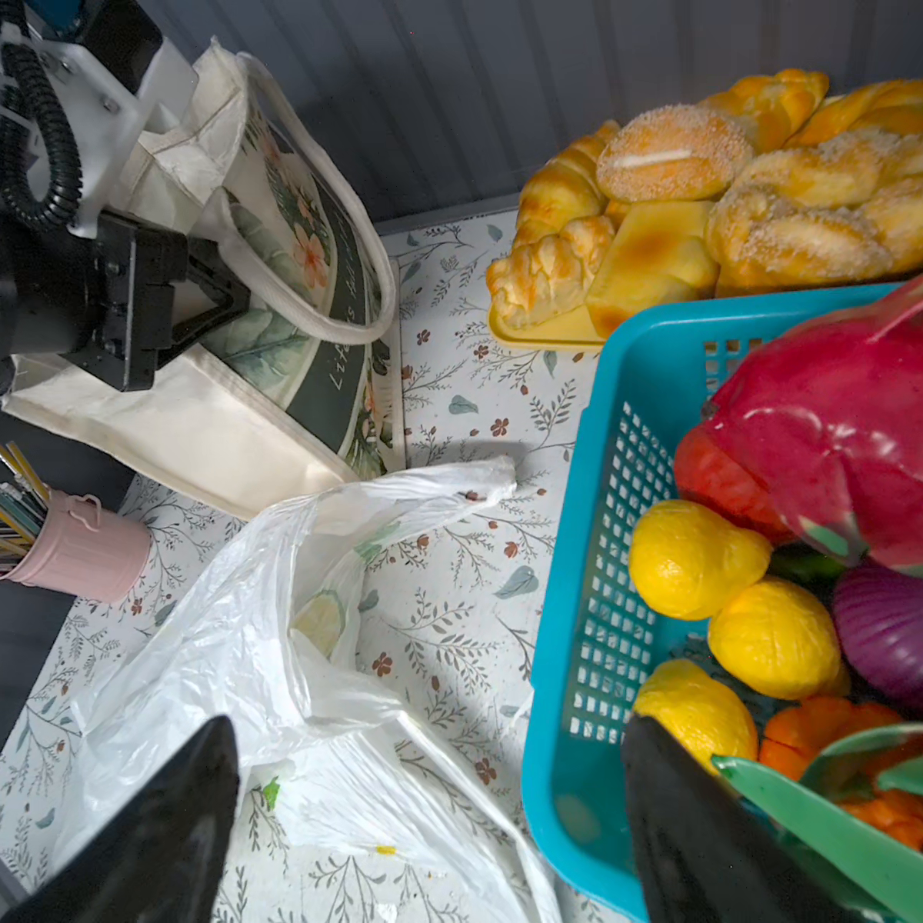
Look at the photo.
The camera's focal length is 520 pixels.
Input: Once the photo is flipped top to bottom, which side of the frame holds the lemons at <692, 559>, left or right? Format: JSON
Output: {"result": "right"}
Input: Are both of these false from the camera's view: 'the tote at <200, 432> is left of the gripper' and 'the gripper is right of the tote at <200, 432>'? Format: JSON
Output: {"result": "no"}
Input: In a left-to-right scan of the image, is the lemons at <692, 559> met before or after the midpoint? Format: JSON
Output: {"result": "after"}
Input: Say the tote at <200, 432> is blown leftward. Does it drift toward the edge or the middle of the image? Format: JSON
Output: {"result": "the edge"}
